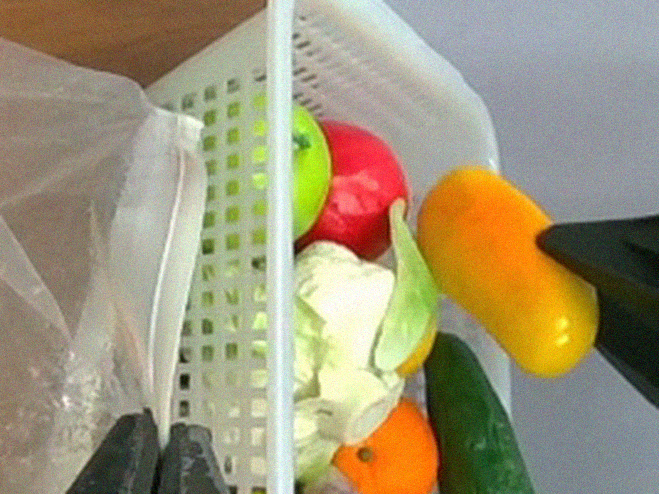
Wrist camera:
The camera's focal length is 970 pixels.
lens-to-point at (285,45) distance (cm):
36.0
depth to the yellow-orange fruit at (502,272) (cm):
46.7
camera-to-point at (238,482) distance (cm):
33.6
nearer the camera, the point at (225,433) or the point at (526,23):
point at (225,433)
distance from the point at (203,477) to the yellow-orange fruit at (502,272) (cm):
36.5
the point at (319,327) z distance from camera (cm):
41.0
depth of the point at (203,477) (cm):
11.5
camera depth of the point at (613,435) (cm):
65.1
